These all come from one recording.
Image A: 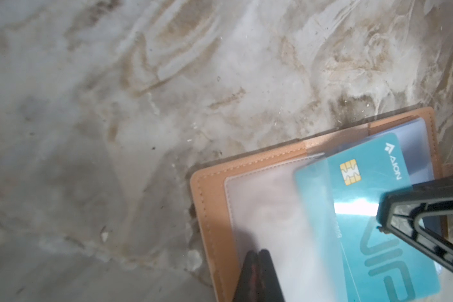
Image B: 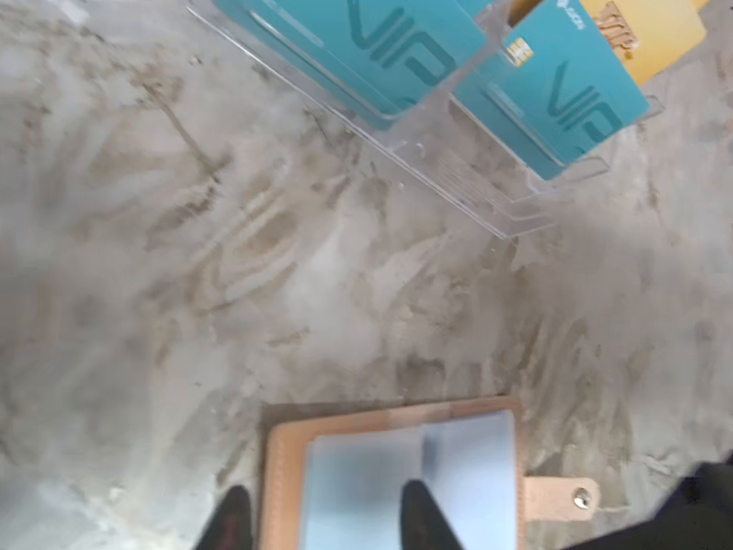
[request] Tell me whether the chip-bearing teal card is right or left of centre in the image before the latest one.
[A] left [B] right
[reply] B
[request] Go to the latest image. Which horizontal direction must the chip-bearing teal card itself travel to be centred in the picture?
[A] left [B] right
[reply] A
